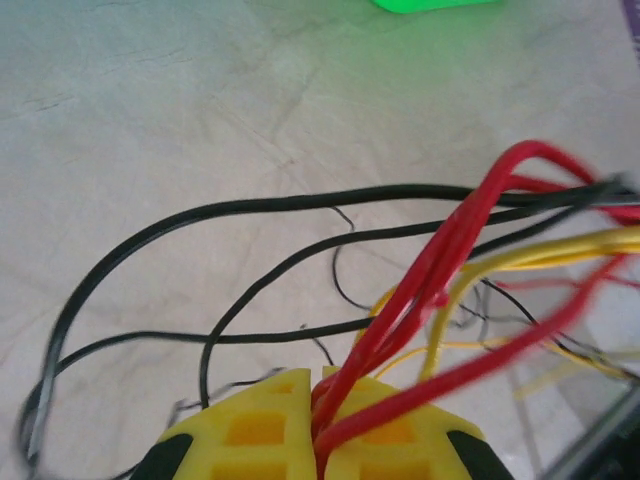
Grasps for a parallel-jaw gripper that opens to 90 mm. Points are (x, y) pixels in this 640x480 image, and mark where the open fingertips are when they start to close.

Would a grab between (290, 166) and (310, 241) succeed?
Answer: Yes

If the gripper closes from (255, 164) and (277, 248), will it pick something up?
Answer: Yes

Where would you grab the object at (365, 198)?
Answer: [[294, 177], [307, 230]]

